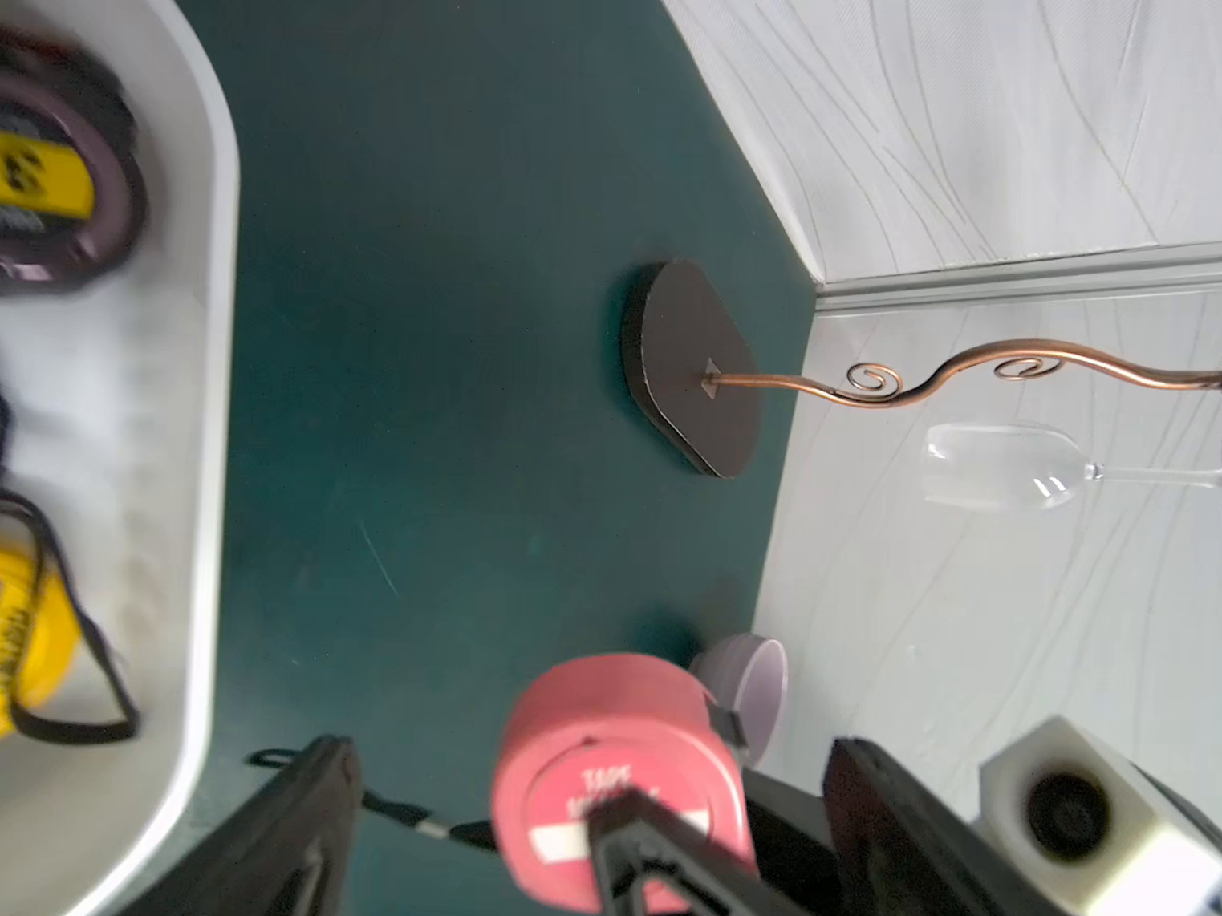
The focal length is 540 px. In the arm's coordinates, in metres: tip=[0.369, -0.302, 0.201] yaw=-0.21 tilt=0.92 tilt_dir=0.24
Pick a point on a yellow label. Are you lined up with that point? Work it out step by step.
Yellow label: at (28, 162)
Where the gripper would land if it went straight down: (236, 565)
Gap right in the image ~ -0.050 m
Gap up in the image ~ 0.118 m
Image right, in the arm's axes = (cos(yaw), sin(yaw)) = (cos(-0.21), sin(-0.21)) = (0.978, -0.208)
Image up, in the arm's axes = (-sin(yaw), cos(yaw)) = (0.208, 0.978)
Move = gap right * image right + gap up * image up = -0.050 * (0.978, -0.208) + 0.118 * (0.208, 0.978) = (-0.024, 0.126) m
Goal = tip + move = (0.369, -0.302) + (-0.024, 0.126) = (0.345, -0.176) m
Distance to move = sqrt((-0.024)**2 + 0.126**2) = 0.128 m
Lined up (within 0.02 m)? 0.128 >= 0.02, so no
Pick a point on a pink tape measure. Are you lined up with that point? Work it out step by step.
Pink tape measure: at (611, 730)
Where the gripper would land if it went straight down: (236, 565)
Gap right in the image ~ 0.015 m
Gap up in the image ~ -0.002 m
Image right, in the arm's axes = (cos(yaw), sin(yaw)) = (cos(-0.21), sin(-0.21)) = (0.978, -0.208)
Image up, in the arm's axes = (-sin(yaw), cos(yaw)) = (0.208, 0.978)
Move = gap right * image right + gap up * image up = 0.015 * (0.978, -0.208) + (-0.002) * (0.208, 0.978) = (0.014, -0.005) m
Goal = tip + move = (0.369, -0.302) + (0.014, -0.005) = (0.383, -0.307) m
Distance to move = sqrt(0.014**2 + (-0.005)**2) = 0.015 m
Lined up (within 0.02 m)? 0.015 < 0.02, so yes
